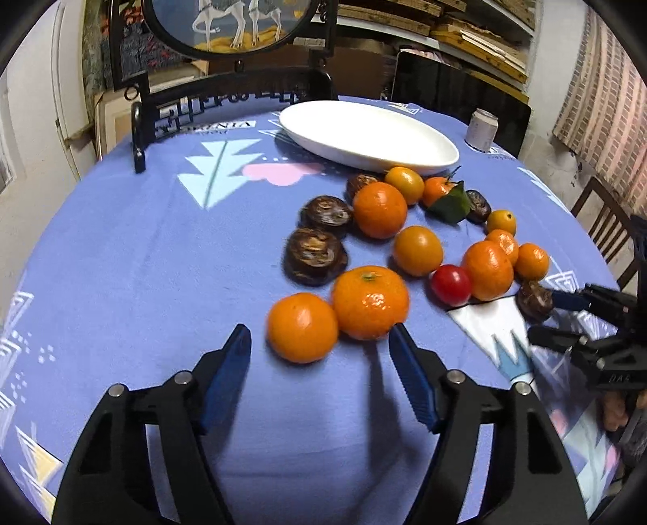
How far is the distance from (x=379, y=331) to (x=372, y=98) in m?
1.234

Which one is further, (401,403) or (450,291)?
(450,291)

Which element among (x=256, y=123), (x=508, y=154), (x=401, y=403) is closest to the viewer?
(x=401, y=403)

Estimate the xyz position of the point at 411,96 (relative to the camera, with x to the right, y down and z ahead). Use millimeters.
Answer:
(911, -1707, 2026)

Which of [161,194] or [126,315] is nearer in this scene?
[126,315]

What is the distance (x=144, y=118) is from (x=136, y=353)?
337 millimetres

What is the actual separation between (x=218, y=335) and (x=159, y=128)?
1.163 ft

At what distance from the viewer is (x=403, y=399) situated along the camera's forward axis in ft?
0.389

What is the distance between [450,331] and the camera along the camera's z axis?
0.150m

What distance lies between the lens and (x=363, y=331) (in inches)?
4.93

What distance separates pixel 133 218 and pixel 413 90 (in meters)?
2.741

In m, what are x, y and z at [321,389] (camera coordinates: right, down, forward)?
(-0.001, 0.067, 0.120)

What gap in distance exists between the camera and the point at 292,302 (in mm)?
121

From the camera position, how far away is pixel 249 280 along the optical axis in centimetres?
16.1

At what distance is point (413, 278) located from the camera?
0.177 m

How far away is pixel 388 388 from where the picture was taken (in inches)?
4.83

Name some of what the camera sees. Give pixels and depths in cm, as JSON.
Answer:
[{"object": "blue tablecloth", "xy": [133, 250], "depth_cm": 16.4}, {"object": "tangerine", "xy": [302, 327], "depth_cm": 11.3}, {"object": "white plate", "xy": [425, 155], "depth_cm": 32.3}]

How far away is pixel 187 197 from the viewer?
213mm
